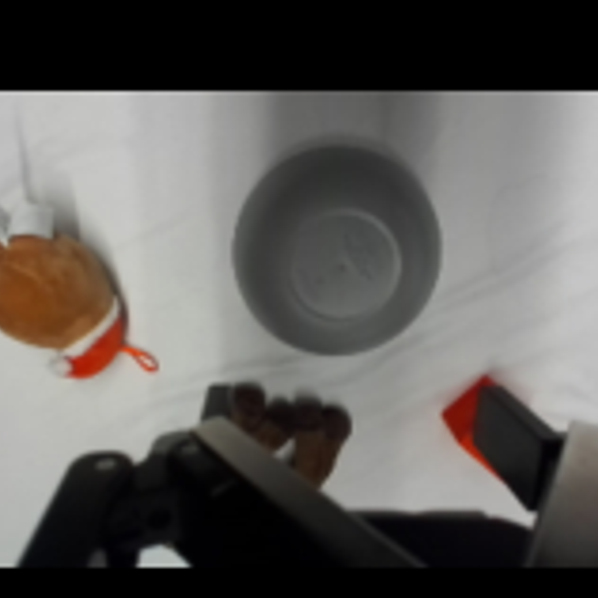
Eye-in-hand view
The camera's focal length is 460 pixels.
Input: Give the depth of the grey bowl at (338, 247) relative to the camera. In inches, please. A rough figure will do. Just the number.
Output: 13
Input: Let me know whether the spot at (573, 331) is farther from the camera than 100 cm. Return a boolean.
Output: false
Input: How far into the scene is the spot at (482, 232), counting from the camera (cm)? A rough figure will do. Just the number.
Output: 40
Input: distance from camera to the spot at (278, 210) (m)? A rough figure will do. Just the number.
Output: 0.34
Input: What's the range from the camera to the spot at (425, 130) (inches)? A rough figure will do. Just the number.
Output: 15
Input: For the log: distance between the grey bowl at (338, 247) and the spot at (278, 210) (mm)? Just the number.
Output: 52
